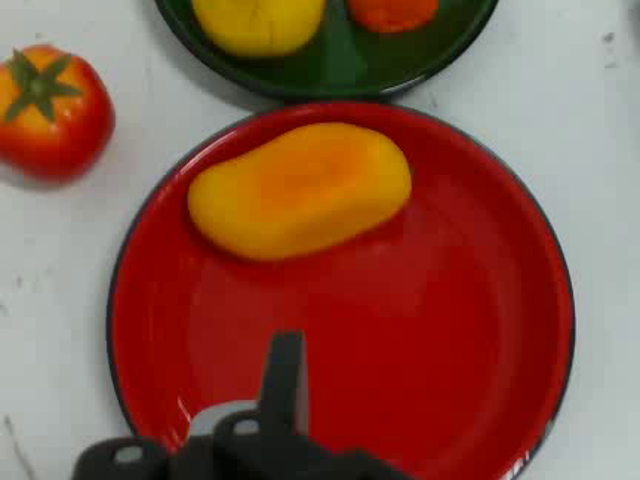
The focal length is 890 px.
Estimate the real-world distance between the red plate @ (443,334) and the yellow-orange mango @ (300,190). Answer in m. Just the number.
0.116
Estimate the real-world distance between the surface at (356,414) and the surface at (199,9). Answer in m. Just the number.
0.248
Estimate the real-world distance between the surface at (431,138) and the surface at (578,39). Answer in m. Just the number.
0.135
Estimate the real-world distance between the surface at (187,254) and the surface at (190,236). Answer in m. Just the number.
0.010
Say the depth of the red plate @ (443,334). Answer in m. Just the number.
0.502
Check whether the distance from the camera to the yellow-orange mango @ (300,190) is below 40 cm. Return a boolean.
false
